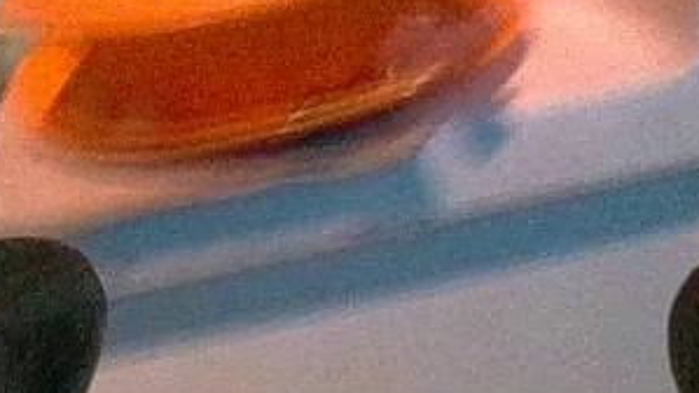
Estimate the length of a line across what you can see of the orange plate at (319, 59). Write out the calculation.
Real size ≈ 18.2 cm
Edge pixels: (32, 123), (522, 14)
Size in pixels = sqrt((522 - 32)^2 + (123 - 14)^2) = 502 px
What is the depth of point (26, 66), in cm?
40.2
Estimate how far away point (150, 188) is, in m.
0.301
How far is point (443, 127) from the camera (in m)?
0.298
